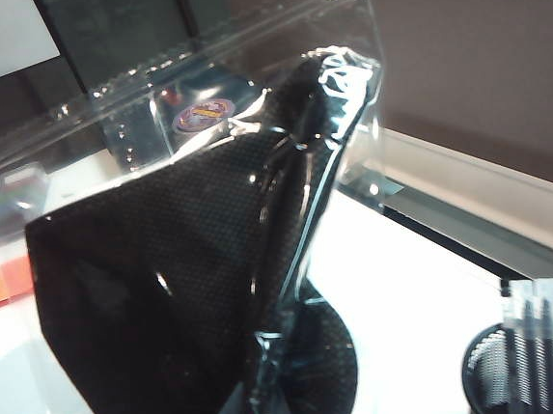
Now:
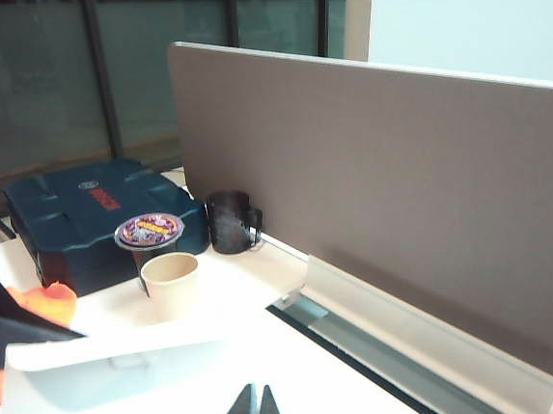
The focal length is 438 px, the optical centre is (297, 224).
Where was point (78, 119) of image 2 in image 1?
[172, 45]
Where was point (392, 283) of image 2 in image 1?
[471, 143]
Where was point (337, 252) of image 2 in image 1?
[410, 120]
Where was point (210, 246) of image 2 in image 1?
hidden
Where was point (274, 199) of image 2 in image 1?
hidden
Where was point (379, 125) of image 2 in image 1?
out of view
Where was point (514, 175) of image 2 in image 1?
out of view
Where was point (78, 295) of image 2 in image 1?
hidden
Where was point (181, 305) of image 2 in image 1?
hidden
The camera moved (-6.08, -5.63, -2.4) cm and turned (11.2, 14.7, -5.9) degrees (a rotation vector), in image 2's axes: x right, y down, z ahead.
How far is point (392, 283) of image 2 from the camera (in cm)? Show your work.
Same point in image 1: (471, 143)
Lens distortion: small
Corrected for the turn = (471, 143) rotated by (-11.2, -14.7, 5.9) degrees = (351, 244)
Parallax in x = 351 - 392 = -41 px
Pixels from centre = 351 - 297 = 54 px
Depth = (focal length · move right - pixels from centre · move ahead) / parallax = (438 · (-6.08) - 54 · (-2.4)) / (-41) = (-2663.04 - (-129.6)) / (-41) = -2533.44 / (-41) = 61.8 cm
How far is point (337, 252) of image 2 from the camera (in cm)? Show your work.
Same point in image 1: (410, 120)
Lens distortion: small
Corrected for the turn = (410, 120) rotated by (-11.2, -14.7, 5.9) degrees = (299, 216)
Parallax in x = 299 - 337 = -38 px
Pixels from centre = 299 - 297 = 2 px
Depth = (focal length · move right - pixels from centre · move ahead) / parallax = (438 · (-6.08) - 2 · (-2.4)) / (-38) = (-2663.04 - (-4.8)) / (-38) = -2658.24 / (-38) = 70.0 cm
